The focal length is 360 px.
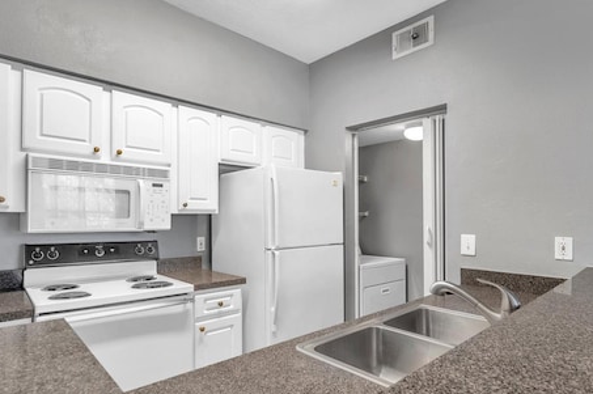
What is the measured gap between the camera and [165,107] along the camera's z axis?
2438 mm

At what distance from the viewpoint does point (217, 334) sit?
2.23m

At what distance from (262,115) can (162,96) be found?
0.83 metres

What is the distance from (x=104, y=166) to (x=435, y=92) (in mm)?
2187

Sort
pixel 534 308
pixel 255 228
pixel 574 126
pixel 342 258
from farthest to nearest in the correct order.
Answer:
1. pixel 342 258
2. pixel 255 228
3. pixel 574 126
4. pixel 534 308

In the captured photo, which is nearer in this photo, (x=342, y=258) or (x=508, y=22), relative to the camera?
(x=508, y=22)

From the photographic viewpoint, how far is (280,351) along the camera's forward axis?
3.37 feet

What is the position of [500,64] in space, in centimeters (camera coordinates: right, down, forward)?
(120, -77, 220)

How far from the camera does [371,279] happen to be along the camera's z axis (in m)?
3.28

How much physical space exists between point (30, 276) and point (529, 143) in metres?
2.96

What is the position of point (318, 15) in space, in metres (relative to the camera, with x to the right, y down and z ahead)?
(0.15, -1.29, 2.62)

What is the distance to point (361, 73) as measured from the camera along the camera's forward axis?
2.93m

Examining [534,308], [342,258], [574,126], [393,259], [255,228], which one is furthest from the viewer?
[393,259]

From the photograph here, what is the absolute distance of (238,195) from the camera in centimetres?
261

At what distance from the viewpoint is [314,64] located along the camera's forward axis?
336cm

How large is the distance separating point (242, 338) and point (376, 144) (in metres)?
2.96

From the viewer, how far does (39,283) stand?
203 centimetres

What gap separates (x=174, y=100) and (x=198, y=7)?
661mm

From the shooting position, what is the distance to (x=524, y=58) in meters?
2.11

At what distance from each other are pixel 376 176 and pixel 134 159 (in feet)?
9.94

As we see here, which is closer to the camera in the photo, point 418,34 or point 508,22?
point 508,22

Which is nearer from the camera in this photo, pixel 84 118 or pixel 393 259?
pixel 84 118

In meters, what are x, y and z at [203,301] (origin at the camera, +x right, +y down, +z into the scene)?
(-0.59, 0.66, 2.19)
